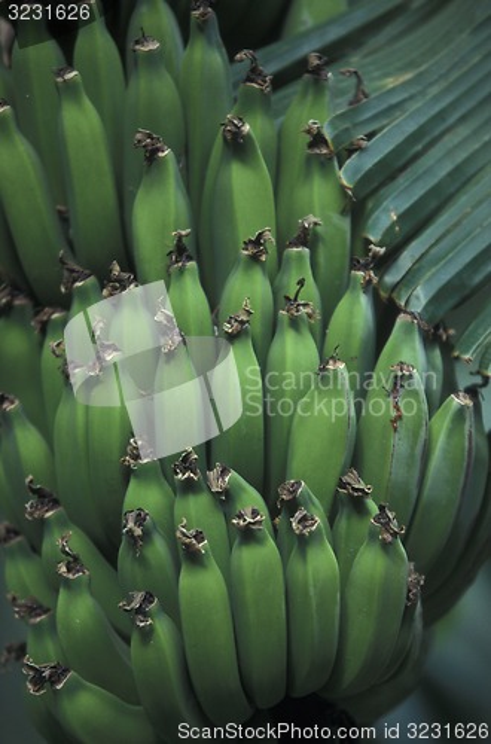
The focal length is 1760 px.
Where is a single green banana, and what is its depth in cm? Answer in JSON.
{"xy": [287, 384], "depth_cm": 100.1}
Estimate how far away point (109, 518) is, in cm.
103.3
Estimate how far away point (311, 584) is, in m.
0.962
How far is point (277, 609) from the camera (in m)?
0.966
